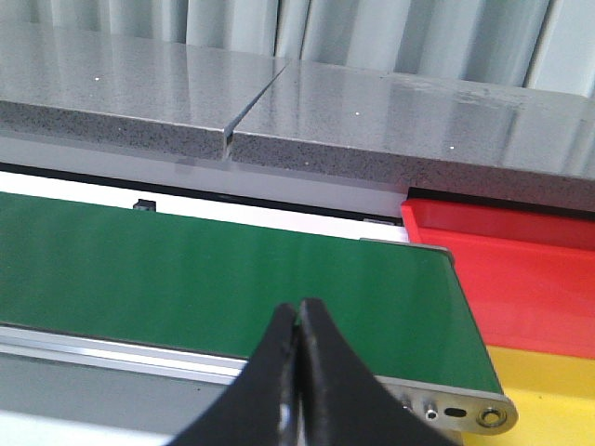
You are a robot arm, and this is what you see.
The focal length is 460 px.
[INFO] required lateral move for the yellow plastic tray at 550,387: Right
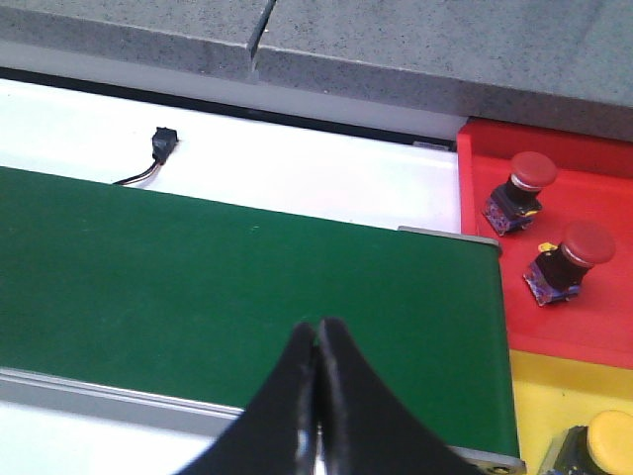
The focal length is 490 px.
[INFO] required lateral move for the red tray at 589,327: Right
